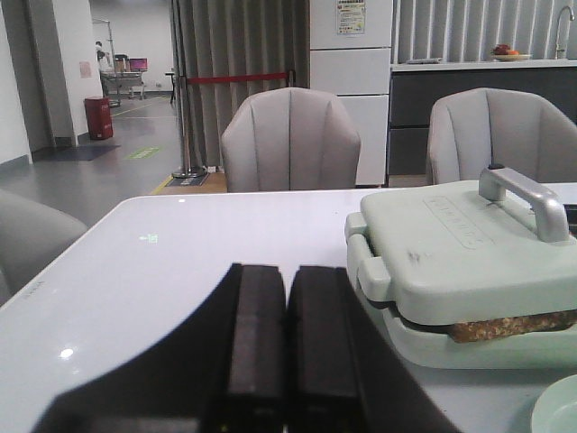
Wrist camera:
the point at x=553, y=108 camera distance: 1.339 m
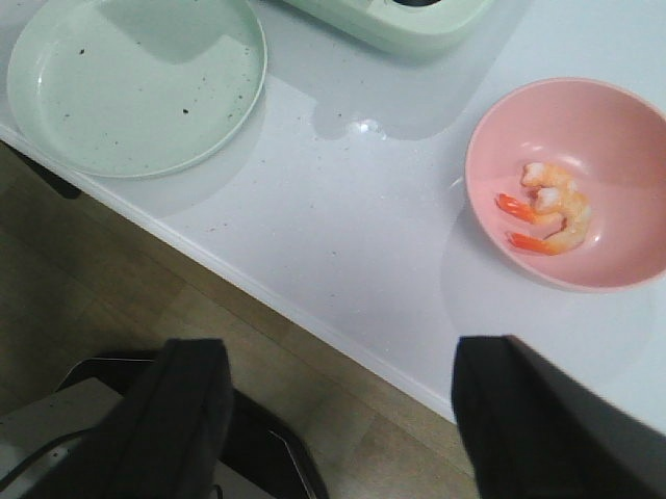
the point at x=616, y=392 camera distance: 0.317 m
